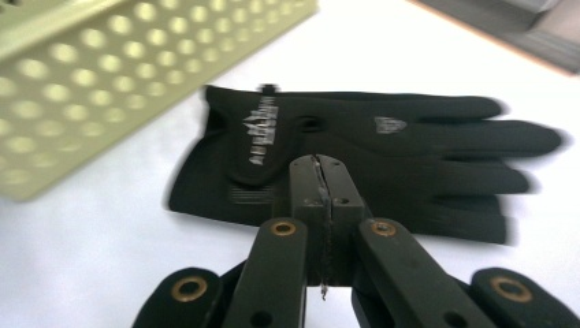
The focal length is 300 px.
<question>does pixel x=396, y=252 sit closer to the lens than pixel x=66, y=77 does</question>
<answer>yes</answer>
<question>does pixel x=339, y=135 sit closer to the lens than pixel x=453, y=81 does</question>
<answer>yes</answer>
<question>How far away does the black glove located at x=356, y=157 sit from the point where this was shot?</question>
<answer>~157 mm</answer>
<question>How far into the scene is pixel x=431, y=250, counting from the camera?</question>
<answer>~155 mm</answer>
<question>Based on this photo, what's the distance between pixel x=396, y=252 and the black glove located at x=356, y=157?</question>
<answer>~98 mm</answer>
<question>Q: distance between pixel x=431, y=250 and pixel x=246, y=231?</question>
<answer>~98 mm</answer>
<question>Tell me the distance from the viewpoint to pixel x=246, y=231.</question>
<answer>~164 mm</answer>
<question>I want to know how far pixel x=565, y=164 is from the camera.</question>
<answer>~176 mm</answer>
